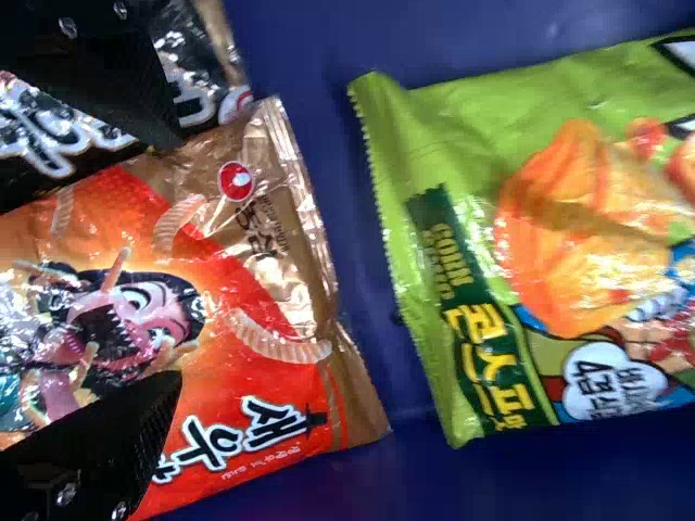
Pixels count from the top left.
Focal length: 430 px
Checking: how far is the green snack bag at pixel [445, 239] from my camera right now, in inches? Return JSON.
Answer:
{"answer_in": 6.3}
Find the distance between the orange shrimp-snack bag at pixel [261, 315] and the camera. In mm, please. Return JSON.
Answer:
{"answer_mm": 173}
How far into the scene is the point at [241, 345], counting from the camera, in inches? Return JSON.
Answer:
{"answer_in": 6.8}
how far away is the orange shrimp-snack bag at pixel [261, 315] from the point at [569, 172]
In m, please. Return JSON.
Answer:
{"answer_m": 0.127}
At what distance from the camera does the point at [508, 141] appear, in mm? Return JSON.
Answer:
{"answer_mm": 156}
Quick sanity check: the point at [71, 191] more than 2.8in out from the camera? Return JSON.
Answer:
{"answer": true}
